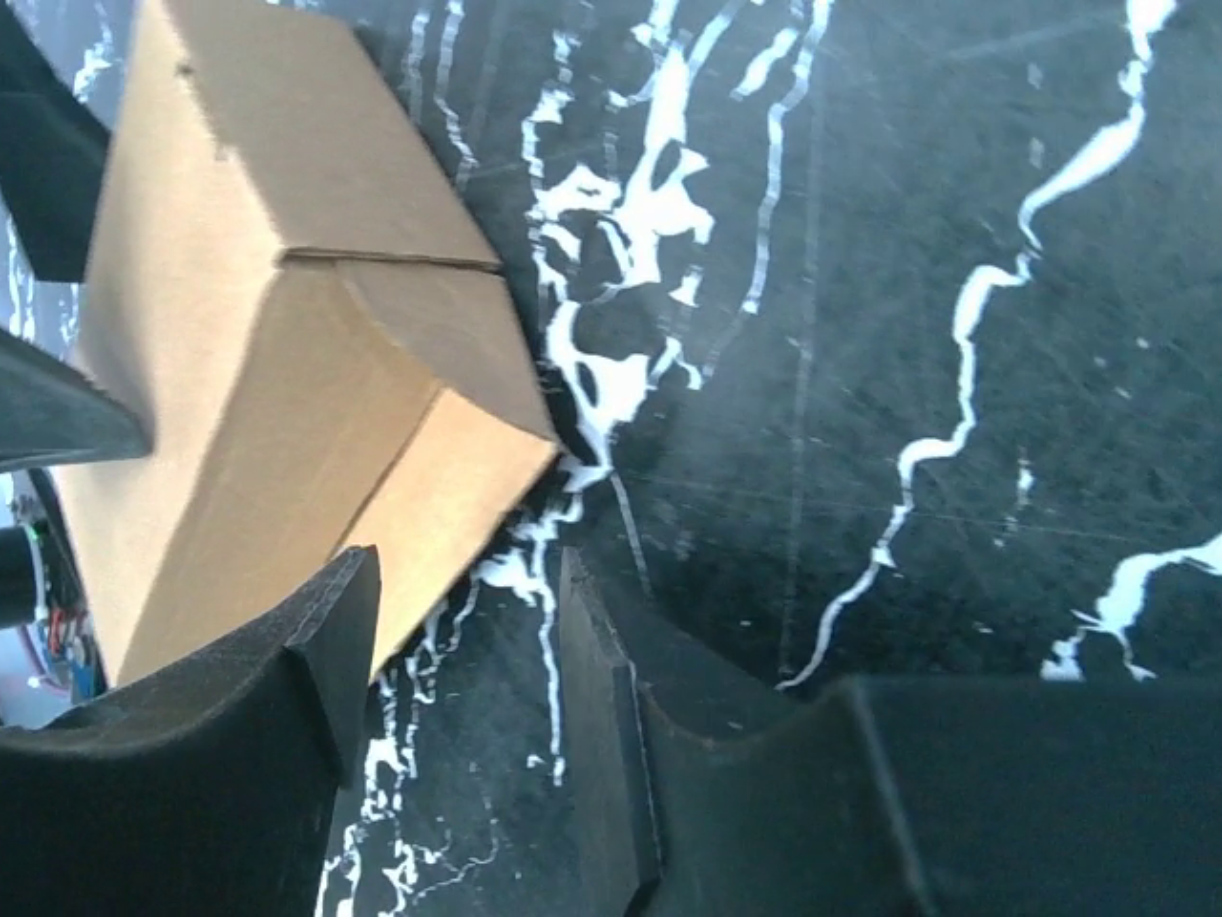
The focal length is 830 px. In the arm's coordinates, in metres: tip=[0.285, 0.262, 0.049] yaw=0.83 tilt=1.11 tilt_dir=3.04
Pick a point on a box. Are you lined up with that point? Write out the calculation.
Box: pixel (300, 333)
Spot straight below the gripper: (584, 545)
Offset right in the picture ~ -0.032 m
Offset up in the picture ~ 0.042 m
Picture right, in the arm's axes = (cos(yaw), sin(yaw)) = (cos(0.83), sin(0.83)) = (0.675, 0.738)
Picture up, in the arm's axes = (-sin(yaw), cos(yaw)) = (-0.738, 0.675)
Move = offset right * picture right + offset up * picture up = -0.032 * (0.675, 0.738) + 0.042 * (-0.738, 0.675) = (-0.053, 0.005) m
New position = tip + move = (0.285, 0.262) + (-0.053, 0.005) = (0.232, 0.267) m
Distance to move = sqrt((-0.053)**2 + 0.005**2) = 0.053 m
Lined up (within 0.02 m)? 0.053 >= 0.02, so no
